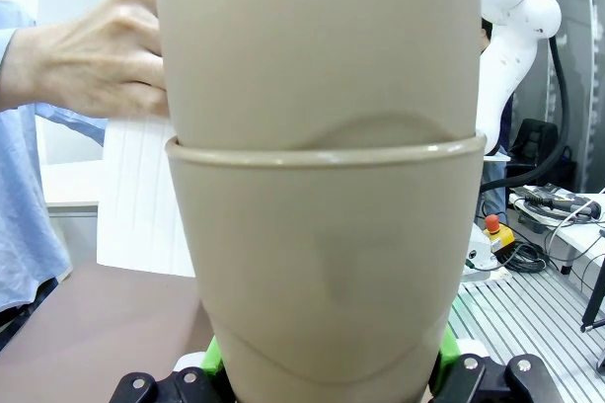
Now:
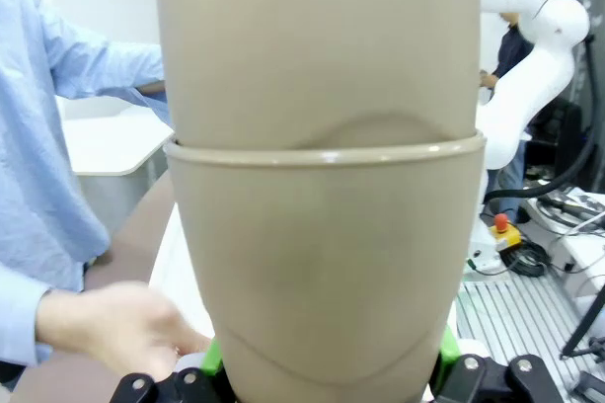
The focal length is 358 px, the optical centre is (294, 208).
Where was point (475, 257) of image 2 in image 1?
[471, 257]
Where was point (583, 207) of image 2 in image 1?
[572, 201]
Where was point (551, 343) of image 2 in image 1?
[565, 328]
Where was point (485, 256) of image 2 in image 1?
[481, 256]
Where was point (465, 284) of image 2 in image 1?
[464, 285]
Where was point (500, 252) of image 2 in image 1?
[495, 253]
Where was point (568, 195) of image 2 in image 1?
[555, 194]
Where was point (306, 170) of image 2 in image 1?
moved
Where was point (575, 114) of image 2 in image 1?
[551, 132]
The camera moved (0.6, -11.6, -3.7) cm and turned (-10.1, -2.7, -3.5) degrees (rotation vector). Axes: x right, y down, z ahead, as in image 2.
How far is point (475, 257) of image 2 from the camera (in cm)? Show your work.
Same point in image 1: (471, 257)
Lens distortion: too large to triangulate
Depth ≈ 81.3 cm
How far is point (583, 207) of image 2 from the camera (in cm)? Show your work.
Same point in image 1: (572, 201)
Lens distortion: too large to triangulate
Depth ≈ 86.2 cm
